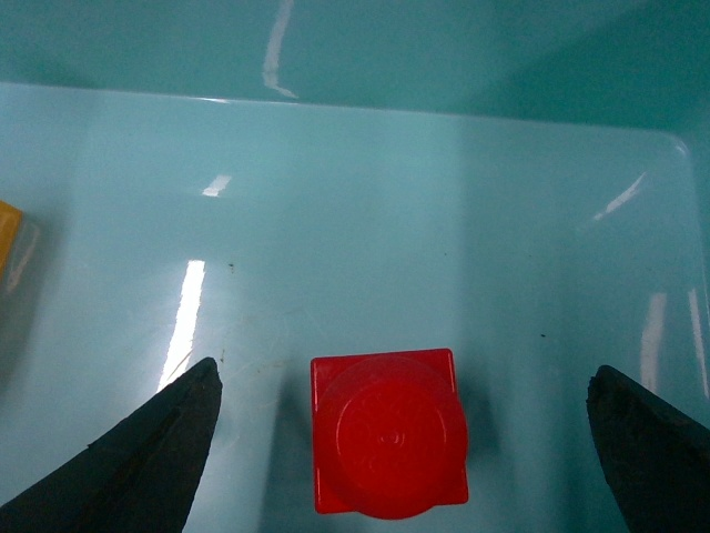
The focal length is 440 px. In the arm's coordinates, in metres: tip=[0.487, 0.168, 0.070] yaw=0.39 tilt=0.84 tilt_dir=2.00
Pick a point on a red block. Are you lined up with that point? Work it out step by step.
Red block: pixel (387, 434)
Going straight down, the gripper lands at: (402, 378)
Gap right in the image ≈ -0.004 m
Gap up in the image ≈ -0.011 m
Image right, in the arm's axes = (cos(yaw), sin(yaw)) = (cos(0.39), sin(0.39)) = (0.925, 0.380)
Image up, in the arm's axes = (-sin(yaw), cos(yaw)) = (-0.380, 0.925)
Move = gap right · image right + gap up · image up = -0.004 · (0.925, 0.380) + (-0.011) · (-0.380, 0.925) = (0.000, -0.012) m
Target = tip + move = (0.487, 0.168) + (0.000, -0.012) = (0.487, 0.156) m
Length of the move = √(0.000² + (-0.012)²) = 0.012 m
Lined up (within 0.02 m)? 0.012 < 0.02, so yes
